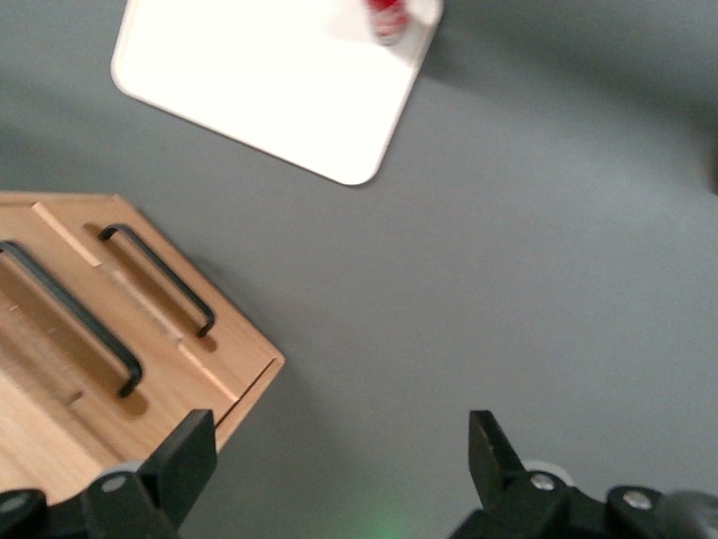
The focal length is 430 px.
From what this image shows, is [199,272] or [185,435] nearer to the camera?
[185,435]

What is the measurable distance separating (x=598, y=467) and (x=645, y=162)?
446mm

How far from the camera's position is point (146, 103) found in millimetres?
594

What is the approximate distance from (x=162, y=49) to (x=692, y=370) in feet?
2.81

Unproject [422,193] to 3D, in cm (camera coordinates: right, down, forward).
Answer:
(7.9, -10.3, 58.8)

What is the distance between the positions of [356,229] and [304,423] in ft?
1.02

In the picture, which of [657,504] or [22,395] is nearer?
[657,504]

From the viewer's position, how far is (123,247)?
0.52m

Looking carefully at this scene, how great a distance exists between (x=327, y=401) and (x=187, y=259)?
29.6 centimetres

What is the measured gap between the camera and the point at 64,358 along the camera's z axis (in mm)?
350

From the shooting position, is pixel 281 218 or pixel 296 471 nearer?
pixel 281 218

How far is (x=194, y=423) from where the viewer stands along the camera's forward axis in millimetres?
126

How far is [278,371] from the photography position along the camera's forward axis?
655 millimetres

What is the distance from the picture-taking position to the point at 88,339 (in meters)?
0.38

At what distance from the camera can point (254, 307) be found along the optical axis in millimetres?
640

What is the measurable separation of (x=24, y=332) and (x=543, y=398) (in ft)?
2.04

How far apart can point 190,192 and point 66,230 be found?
0.18 metres

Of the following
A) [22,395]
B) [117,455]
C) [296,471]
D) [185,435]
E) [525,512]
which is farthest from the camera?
[296,471]

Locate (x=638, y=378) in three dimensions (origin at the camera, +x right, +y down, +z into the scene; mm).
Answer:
(393, 156, 613)

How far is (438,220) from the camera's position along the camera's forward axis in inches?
23.35

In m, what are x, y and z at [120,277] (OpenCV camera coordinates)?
(-0.275, 0.009, 0.485)

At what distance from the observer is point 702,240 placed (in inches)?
22.45

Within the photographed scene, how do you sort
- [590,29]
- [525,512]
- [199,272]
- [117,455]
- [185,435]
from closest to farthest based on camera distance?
[525,512]
[185,435]
[117,455]
[590,29]
[199,272]
